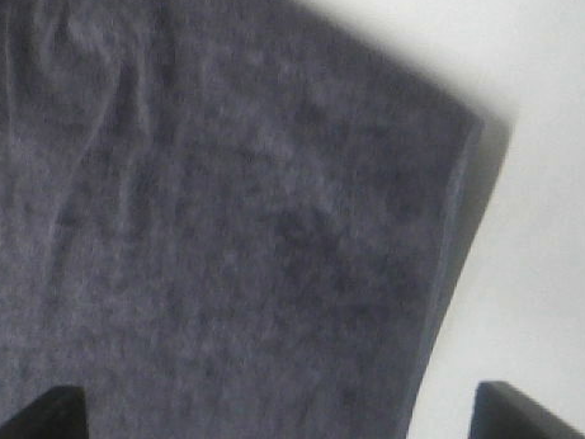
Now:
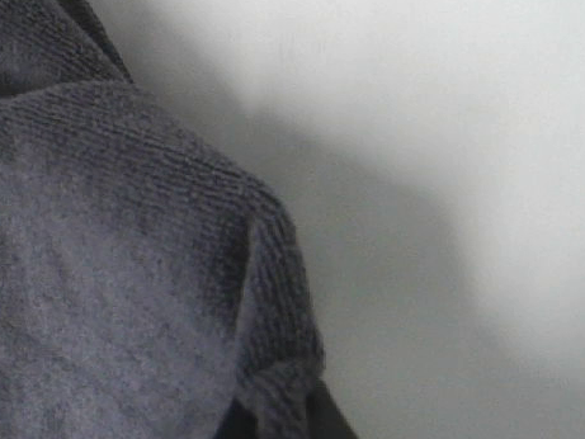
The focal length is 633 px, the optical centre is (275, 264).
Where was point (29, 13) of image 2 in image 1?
out of view
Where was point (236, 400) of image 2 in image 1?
on the gripper
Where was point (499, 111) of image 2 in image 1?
out of view
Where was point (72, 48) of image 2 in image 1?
out of view
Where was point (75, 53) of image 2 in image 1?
out of view
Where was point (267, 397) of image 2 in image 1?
on the gripper
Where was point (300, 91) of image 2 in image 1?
out of view
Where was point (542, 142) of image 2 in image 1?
out of view
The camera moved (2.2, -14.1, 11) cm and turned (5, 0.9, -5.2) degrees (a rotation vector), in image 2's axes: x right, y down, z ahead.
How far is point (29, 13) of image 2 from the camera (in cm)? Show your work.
Same point in image 1: out of view, so can't triangulate
Depth by eye ≈ 16.9 cm
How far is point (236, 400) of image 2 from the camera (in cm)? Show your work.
Same point in image 1: it moves with the camera, so can't triangulate
Depth by eye ≈ 10.7 cm
